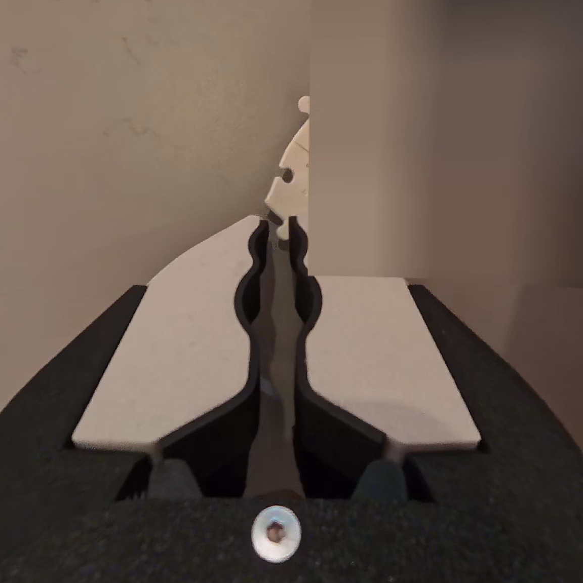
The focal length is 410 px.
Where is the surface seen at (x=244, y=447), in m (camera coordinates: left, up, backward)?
(0.009, -0.028, -0.079)

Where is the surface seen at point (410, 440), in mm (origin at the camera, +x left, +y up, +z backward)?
(-18, -22, -66)

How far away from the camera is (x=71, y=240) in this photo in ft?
0.484

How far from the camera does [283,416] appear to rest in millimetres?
158

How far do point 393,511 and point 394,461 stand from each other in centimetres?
1.1

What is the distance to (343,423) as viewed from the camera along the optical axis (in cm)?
6.9

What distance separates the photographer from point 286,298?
6.17 inches

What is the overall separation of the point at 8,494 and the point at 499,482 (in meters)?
0.069

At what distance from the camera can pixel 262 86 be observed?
0.153 metres

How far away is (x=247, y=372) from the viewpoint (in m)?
0.076

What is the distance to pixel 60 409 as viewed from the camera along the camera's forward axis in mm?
69

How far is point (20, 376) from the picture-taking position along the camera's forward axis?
0.482 feet

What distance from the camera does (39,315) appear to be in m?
0.147

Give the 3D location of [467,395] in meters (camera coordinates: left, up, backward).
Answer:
(-0.030, -0.017, -0.073)
